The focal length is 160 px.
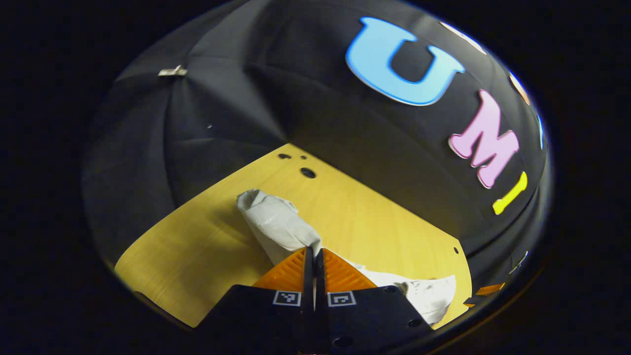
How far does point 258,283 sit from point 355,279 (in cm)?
6.0

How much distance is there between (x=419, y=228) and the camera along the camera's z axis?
0.49 metres

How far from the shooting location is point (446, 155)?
0.36m

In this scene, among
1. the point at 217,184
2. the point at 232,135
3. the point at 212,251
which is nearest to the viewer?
the point at 212,251

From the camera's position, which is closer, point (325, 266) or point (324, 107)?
point (325, 266)

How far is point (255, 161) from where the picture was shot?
1.407ft

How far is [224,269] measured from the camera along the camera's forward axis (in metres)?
0.16

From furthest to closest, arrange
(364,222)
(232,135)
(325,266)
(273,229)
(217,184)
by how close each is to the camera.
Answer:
1. (232,135)
2. (364,222)
3. (217,184)
4. (273,229)
5. (325,266)

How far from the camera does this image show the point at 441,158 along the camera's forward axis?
1.233 ft

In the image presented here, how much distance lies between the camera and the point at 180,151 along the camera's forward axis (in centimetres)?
40.7

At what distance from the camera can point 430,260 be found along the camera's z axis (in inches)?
13.45

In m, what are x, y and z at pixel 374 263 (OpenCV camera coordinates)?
(0.129, 0.204, 0.280)

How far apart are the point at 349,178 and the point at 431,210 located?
38.0 centimetres

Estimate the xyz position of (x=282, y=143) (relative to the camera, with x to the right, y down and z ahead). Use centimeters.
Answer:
(-13.3, -17.0, 62.2)

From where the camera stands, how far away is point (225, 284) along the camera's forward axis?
13.7 cm

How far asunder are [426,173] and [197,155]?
81.8 cm

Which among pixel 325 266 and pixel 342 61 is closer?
pixel 325 266

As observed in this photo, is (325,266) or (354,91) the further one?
(354,91)

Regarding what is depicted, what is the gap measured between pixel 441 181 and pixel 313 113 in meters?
0.51

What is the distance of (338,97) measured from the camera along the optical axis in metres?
0.39

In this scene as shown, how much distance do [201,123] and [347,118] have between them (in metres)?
0.51

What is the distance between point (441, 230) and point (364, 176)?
52.7cm

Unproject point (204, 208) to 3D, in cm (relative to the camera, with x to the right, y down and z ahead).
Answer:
(-19.7, 5.8, 22.7)
